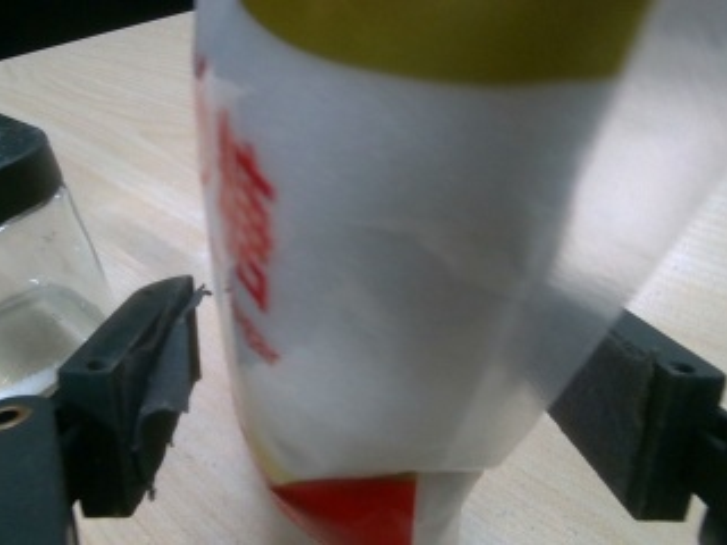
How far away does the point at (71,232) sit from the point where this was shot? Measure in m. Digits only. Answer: 0.152
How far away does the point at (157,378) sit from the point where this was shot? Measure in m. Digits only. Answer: 0.076
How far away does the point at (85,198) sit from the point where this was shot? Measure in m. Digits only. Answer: 0.272
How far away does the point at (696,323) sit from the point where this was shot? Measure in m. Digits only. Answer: 0.202
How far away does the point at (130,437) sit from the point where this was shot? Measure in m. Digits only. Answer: 0.067
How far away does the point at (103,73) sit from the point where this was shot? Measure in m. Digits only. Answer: 0.432
